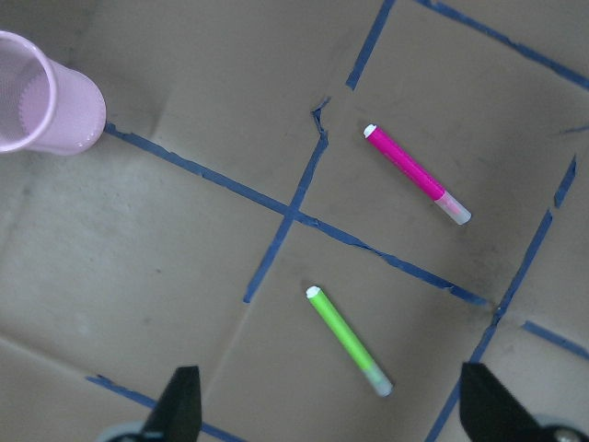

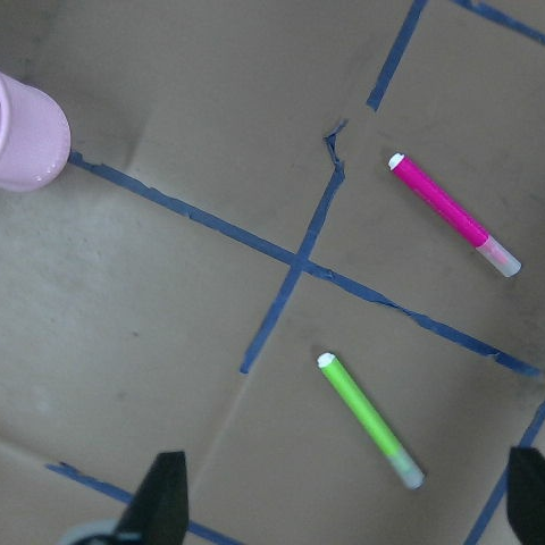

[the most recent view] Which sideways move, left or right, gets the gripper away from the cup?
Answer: right
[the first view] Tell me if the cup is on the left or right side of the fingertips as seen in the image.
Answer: left
